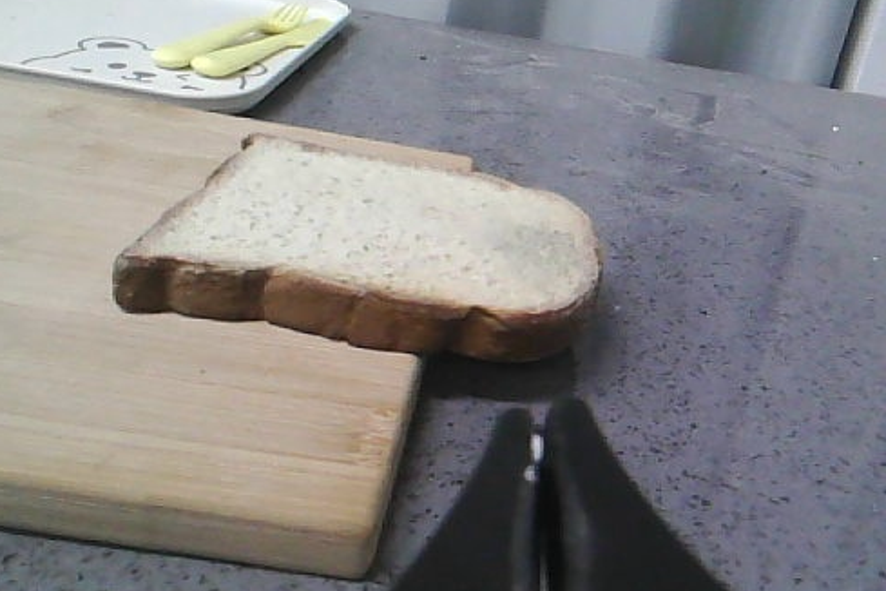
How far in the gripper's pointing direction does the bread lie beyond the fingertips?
16.1 cm
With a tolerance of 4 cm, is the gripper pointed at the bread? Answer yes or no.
no
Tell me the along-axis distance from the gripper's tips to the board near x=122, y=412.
8.8 cm
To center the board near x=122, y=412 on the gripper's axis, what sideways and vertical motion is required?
10.3 cm left / 4.6 cm down
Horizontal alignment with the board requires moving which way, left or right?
left
